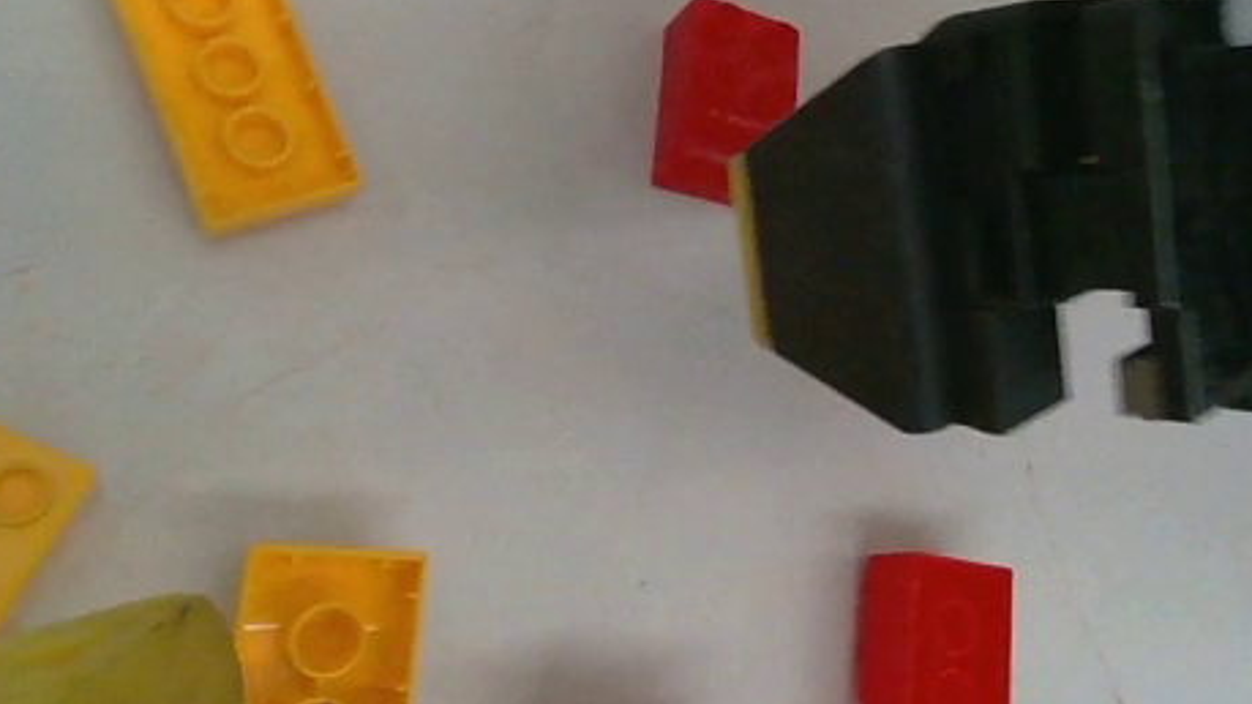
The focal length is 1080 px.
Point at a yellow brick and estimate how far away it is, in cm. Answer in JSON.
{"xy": [238, 94], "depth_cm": 21.7}
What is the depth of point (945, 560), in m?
0.260
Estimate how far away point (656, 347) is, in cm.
26.2
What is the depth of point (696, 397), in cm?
26.4
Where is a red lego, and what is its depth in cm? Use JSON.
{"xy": [729, 85], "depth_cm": 27.1}
